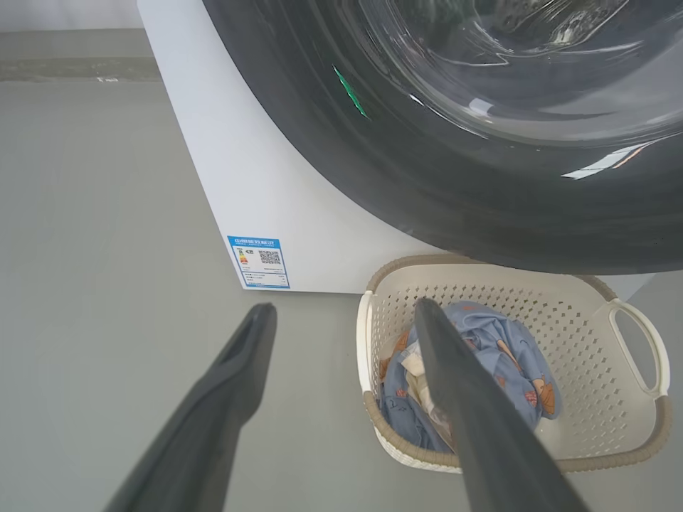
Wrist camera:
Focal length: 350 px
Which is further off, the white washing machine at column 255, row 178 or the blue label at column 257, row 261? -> the blue label
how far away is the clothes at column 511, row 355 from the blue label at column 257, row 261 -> 0.315 m
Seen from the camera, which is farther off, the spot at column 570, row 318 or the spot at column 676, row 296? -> the spot at column 676, row 296
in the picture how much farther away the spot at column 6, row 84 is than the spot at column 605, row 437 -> 0.647 m
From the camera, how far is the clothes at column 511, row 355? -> 0.357 m
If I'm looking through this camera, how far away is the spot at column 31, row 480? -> 0.374 m
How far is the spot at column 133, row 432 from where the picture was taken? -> 0.407 m
